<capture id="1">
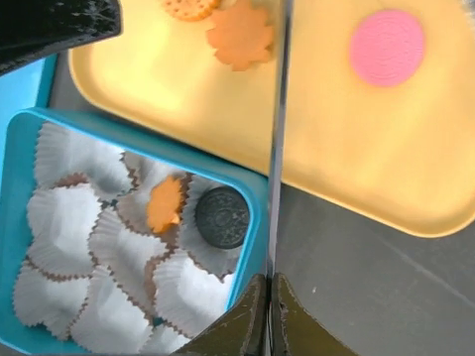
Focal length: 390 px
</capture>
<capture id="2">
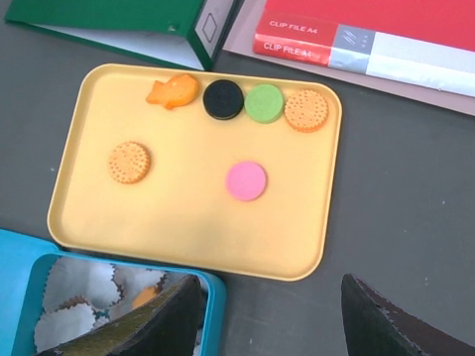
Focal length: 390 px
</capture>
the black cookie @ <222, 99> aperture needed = 5 cm
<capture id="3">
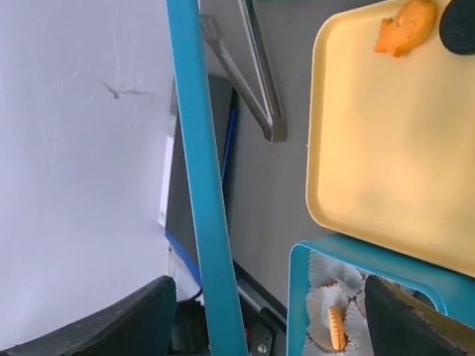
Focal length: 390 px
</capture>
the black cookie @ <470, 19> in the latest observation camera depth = 29 cm
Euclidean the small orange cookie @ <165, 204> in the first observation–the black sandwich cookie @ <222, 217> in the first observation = 4 cm
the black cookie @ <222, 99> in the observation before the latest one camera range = 44 cm
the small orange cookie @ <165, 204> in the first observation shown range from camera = 28 cm
